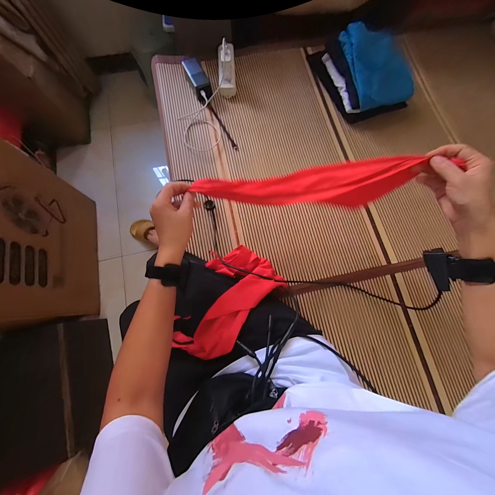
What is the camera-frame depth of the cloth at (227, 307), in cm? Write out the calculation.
Edge pixels: (252, 251), (175, 348)
True span across the line of sight ≈ 29.0 cm
Span in the image = sqrt((252 - 175)^2 + (348 - 251)^2) = 124 px
Focal length ≈ 210 px
Distance = focal length * true span / span in the image = 210 * 29.0 / 124 = 49.1 cm
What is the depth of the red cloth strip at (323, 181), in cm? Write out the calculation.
Edge pixels: (191, 190), (428, 162)
True span across the line of sight ≈ 45.9 cm
Span in the image = sqrt((428 - 191)^2 + (190 - 162)^2) = 239 px
Distance = focal length * true span / span in the image = 210 * 45.9 / 239 = 40.3 cm
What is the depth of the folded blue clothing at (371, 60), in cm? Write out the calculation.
Edge pixels: (359, 21), (384, 105)
True span across the line of sight ≈ 27.7 cm
Span in the image = sqrt((384 - 359)^2 + (105 - 21)^2) = 88 px
Distance = focal length * true span / span in the image = 210 * 27.7 / 88 = 66.1 cm
